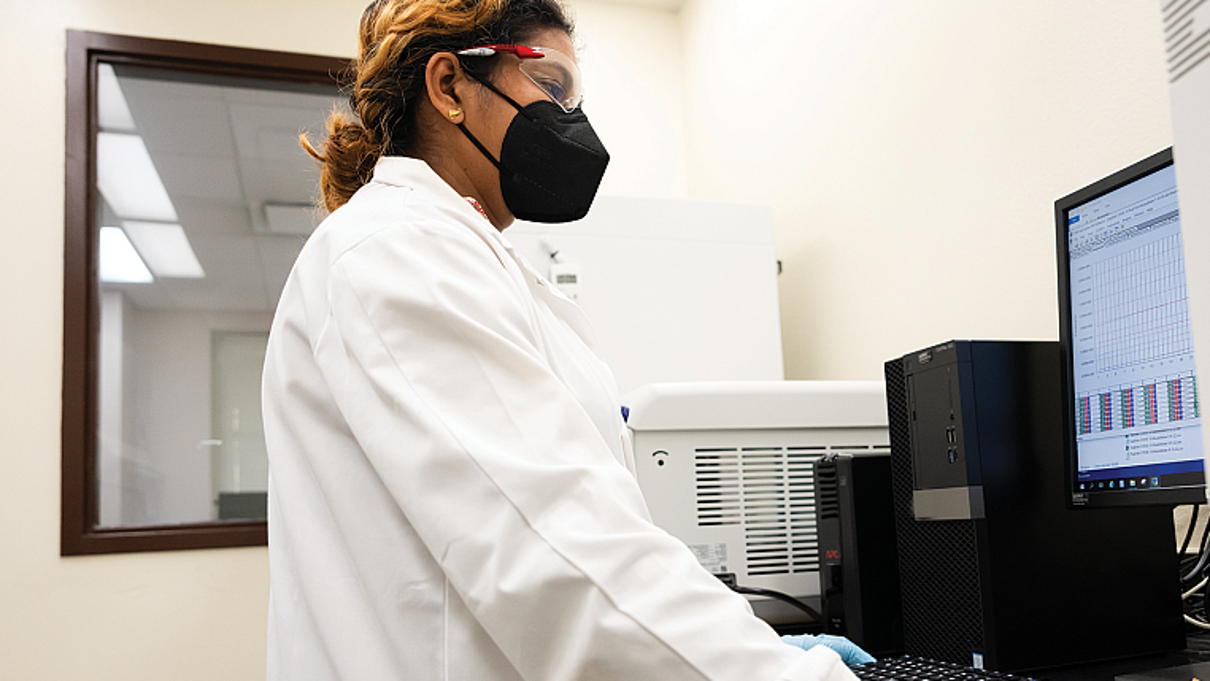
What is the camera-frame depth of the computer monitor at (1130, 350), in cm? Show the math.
Edges: (1124, 168), (1139, 505)
True size across the view ≈ 31.7 cm
Apparent size = √((1139 - 1124)² + (505 - 168)²) = 337 px
Focal length ≈ 920 px
Depth = focal length × true size / apparent size = 920 × 31.7 / 337 = 86.5 cm
